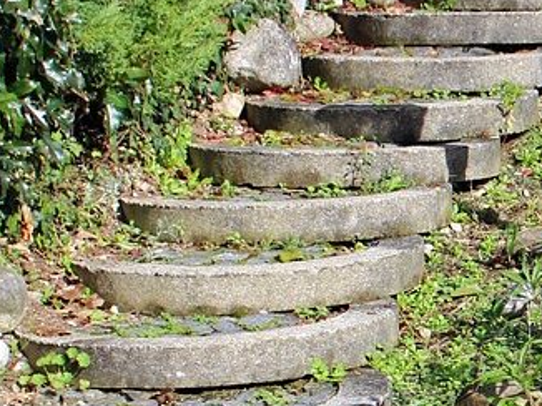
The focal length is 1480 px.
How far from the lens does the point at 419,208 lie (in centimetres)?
689

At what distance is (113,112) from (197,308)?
1145mm

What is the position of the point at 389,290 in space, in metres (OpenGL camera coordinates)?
(0.52, -0.38, -6.46)

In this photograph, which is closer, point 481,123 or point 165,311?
point 165,311

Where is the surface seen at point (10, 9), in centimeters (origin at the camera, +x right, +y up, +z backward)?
(-105, 78, -602)

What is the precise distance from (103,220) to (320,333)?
146cm

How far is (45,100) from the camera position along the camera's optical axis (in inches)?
252

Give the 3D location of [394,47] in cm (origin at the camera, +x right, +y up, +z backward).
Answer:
(70, 88, -840)

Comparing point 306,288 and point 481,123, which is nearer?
point 306,288

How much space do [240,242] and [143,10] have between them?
3.81ft

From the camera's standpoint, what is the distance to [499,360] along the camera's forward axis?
499 centimetres

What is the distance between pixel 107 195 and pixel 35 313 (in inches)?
36.1

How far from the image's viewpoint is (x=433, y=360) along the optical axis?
19.9ft

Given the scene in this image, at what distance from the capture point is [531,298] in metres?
5.28

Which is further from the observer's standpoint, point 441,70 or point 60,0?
point 441,70

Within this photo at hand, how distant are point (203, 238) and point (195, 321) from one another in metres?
0.74

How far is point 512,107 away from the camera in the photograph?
25.2 feet

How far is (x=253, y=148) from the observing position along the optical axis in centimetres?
725

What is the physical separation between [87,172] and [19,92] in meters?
0.84

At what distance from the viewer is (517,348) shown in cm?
567

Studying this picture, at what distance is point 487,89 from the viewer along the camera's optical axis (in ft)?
25.8
